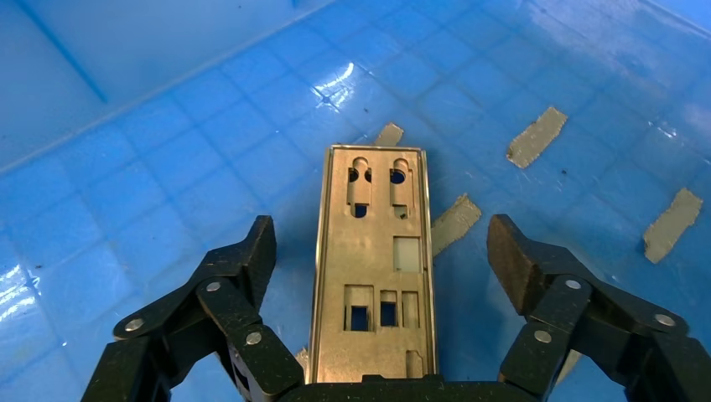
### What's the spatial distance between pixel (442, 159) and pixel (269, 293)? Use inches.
Roughly 4.0 in in a straight line.

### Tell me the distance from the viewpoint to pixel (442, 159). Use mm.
The camera is 180 mm from pixel (442, 159).

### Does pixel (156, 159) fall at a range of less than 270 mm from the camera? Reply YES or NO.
YES

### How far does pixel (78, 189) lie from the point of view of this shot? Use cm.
That's 17.2 cm.

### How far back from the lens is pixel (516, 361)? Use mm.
78 mm from the camera.

